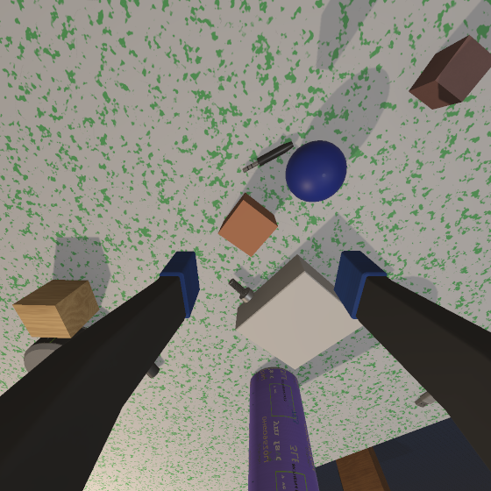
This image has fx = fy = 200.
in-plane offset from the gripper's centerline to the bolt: 1 in left, 3 in down
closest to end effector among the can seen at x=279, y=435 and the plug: the plug
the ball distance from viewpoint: 5 in
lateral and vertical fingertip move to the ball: 1 in right, 2 in up
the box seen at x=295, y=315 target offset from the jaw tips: 1 in right, 3 in down, 2 in forward
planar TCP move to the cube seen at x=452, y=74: 4 in right, 4 in up
